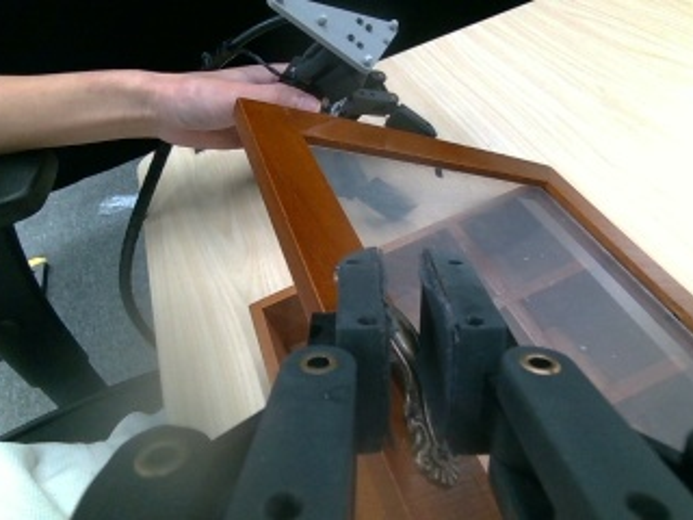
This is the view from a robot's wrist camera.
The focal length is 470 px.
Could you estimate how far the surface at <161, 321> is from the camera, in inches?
about 13.8 inches

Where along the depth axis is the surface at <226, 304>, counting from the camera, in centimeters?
about 34.8 centimeters

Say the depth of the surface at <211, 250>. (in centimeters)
about 38.7 centimeters

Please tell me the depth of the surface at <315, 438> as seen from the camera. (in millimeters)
about 58 millimeters

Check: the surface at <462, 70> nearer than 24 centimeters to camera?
no

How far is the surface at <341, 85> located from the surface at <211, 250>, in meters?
about 0.168 meters

